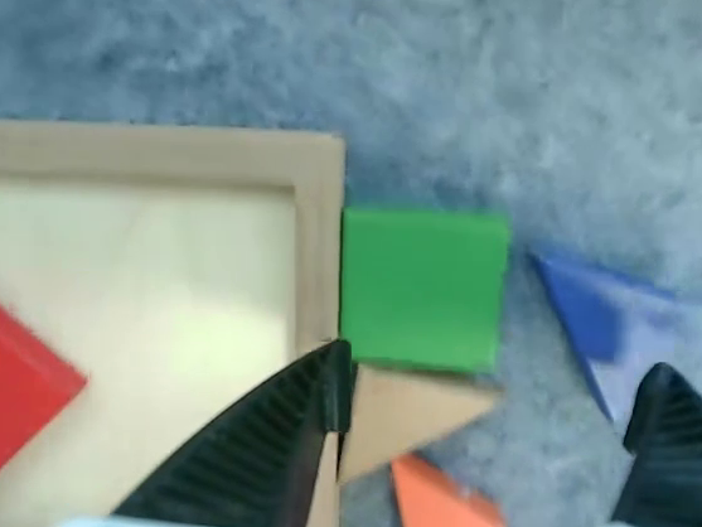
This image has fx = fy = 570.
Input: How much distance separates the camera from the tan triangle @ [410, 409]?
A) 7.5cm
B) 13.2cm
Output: B
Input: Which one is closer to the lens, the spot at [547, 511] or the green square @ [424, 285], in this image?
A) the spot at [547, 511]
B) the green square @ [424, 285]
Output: B
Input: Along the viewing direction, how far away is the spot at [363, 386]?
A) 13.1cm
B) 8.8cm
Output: A
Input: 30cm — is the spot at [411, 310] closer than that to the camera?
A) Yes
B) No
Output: A
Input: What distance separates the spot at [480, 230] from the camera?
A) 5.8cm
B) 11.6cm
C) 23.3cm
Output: B
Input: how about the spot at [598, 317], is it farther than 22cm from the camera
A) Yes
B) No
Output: B
